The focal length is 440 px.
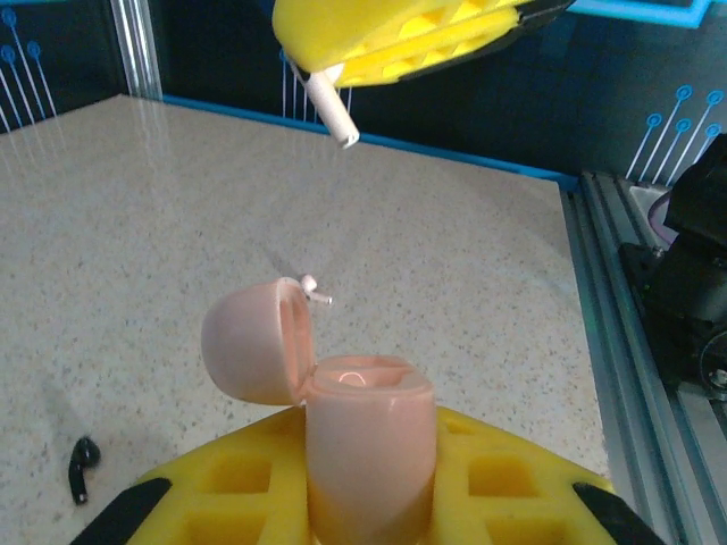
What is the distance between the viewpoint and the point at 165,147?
1.883 ft

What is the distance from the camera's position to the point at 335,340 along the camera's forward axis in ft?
1.078

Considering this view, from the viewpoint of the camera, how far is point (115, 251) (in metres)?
0.387

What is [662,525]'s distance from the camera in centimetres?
24.3

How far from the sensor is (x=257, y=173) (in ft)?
1.771

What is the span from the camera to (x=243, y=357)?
64 mm

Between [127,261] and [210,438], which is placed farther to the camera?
[127,261]

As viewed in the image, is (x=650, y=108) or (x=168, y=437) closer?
(x=168, y=437)

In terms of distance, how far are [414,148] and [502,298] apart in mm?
369

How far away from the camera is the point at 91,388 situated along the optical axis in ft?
0.897

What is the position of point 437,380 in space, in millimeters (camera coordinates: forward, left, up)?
(306, -51, -75)

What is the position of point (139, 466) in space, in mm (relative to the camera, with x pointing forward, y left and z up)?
(238, 122, -106)

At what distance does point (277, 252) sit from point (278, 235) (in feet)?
0.096

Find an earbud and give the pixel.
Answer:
(309, 290)

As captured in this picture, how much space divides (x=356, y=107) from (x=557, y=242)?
1.254 feet

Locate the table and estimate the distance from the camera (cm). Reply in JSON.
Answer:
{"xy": [170, 204], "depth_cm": 46.0}

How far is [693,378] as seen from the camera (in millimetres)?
321

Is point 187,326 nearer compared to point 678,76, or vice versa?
point 187,326

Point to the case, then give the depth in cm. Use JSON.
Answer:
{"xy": [370, 438], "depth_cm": 5.9}

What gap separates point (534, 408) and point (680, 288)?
0.176m
